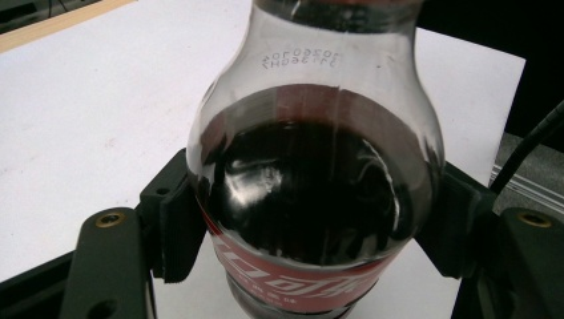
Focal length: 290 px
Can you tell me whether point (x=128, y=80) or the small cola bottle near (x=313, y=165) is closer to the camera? The small cola bottle near (x=313, y=165)
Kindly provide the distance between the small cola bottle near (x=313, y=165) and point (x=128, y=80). Approximately 29.8 cm
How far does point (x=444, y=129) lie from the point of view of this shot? Approximately 26.5 cm
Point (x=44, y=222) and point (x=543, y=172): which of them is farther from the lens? Point (x=543, y=172)
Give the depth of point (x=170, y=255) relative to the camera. Approximately 7.7 cm
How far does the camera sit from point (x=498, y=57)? Approximately 35.2 cm
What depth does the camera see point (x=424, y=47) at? Approximately 36.0 cm
